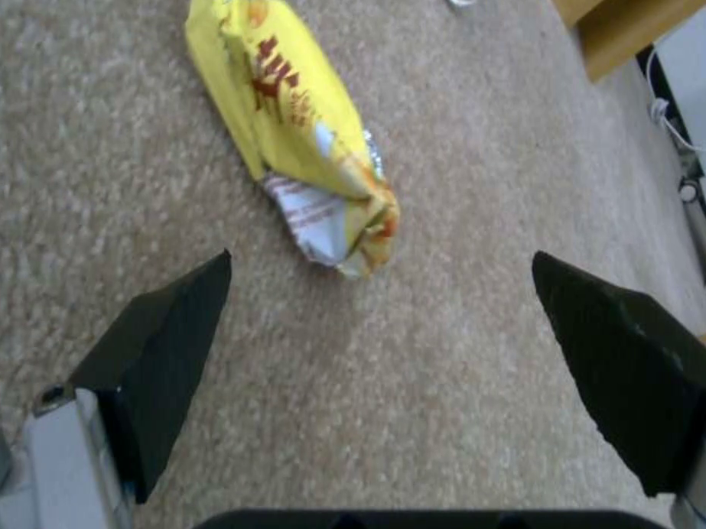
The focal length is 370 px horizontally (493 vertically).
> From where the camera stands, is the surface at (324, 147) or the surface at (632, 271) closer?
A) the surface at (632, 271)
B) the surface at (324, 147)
B
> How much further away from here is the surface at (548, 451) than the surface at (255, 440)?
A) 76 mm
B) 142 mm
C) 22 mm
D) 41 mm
B
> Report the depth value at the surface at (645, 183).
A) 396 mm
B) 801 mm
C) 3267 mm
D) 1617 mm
B
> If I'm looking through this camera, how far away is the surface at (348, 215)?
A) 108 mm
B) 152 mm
B
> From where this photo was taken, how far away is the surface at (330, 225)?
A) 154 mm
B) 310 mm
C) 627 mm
A
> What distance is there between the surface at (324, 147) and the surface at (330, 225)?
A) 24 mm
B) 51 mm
A
